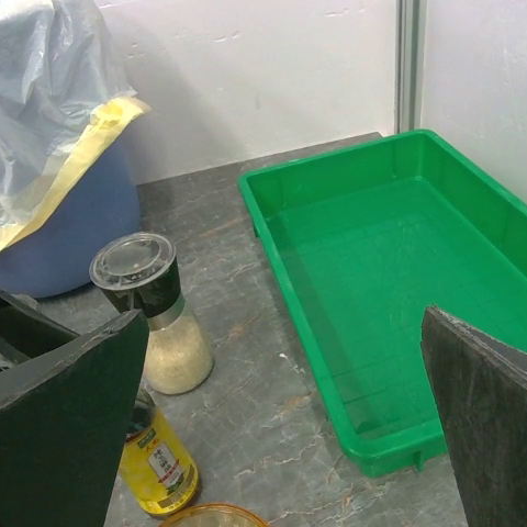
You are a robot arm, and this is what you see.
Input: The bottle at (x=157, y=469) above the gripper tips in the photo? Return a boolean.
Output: false
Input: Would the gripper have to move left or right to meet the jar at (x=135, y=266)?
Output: left
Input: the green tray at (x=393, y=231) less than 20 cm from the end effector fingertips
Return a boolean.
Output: false
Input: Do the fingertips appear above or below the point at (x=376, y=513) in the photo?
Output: above
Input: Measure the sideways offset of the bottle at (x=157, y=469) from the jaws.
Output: left by 7.8 cm
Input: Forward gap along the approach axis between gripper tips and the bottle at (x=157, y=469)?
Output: 0.5 cm
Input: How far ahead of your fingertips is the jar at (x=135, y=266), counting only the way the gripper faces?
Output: 13.0 cm
